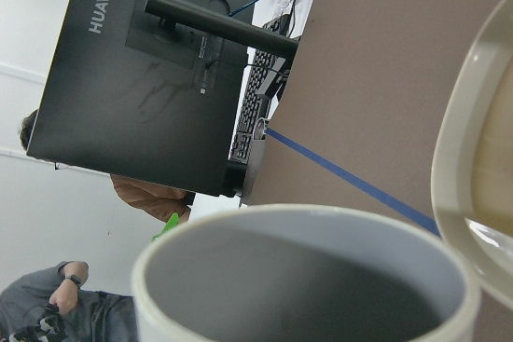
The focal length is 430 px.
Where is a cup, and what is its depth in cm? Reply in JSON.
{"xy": [274, 294], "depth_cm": 15.2}
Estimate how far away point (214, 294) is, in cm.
14.7
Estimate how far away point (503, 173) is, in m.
0.184
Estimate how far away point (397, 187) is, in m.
0.404
